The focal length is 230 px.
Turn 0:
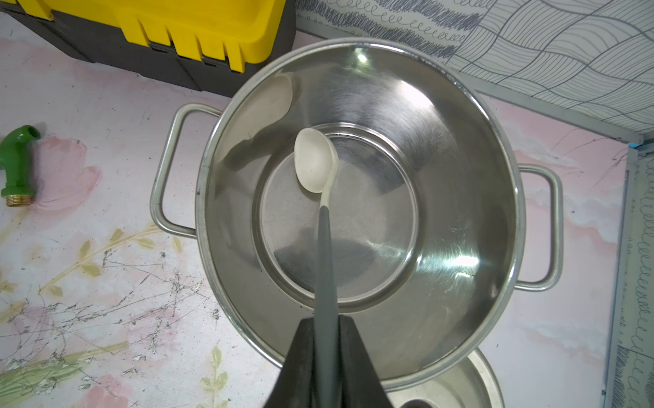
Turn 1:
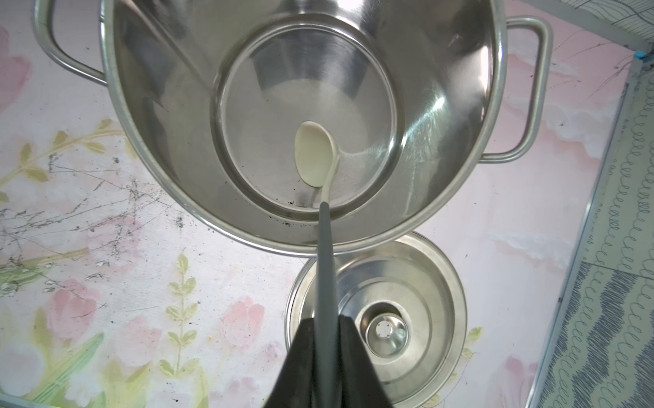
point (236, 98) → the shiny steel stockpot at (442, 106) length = 249 mm
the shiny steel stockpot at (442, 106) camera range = 224 mm
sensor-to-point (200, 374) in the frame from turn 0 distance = 312 mm
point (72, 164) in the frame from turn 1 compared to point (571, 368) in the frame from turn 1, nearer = point (72, 164) in the frame from turn 1
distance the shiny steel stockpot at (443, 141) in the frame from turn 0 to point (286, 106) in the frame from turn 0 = 177 mm
